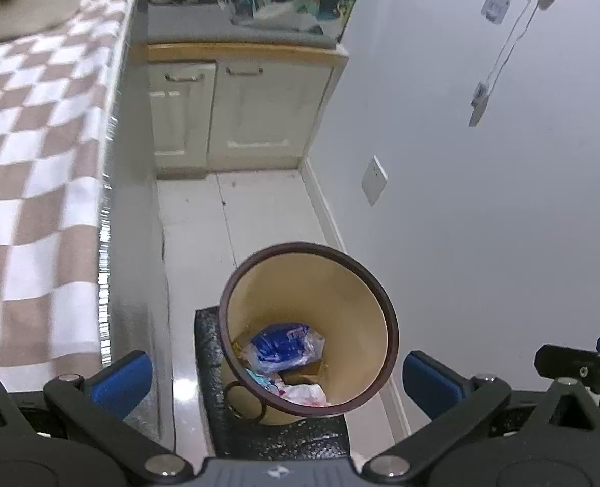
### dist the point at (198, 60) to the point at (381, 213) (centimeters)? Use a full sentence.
A string stretched from the point at (198, 60) to the point at (381, 213) would measure 61.8 cm.

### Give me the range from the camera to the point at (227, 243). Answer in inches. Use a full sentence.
The distance from the camera to the point at (227, 243) is 44.7 in.

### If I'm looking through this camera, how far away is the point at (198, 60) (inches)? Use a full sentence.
In this image, the depth of the point at (198, 60) is roughly 34.7 in.

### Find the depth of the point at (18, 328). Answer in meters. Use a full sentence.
The z-distance from the camera to the point at (18, 328) is 0.159 m.

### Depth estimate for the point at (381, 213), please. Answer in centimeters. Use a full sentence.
Looking through the camera, the point at (381, 213) is about 94.5 cm away.

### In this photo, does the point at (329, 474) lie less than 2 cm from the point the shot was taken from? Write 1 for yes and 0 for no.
0

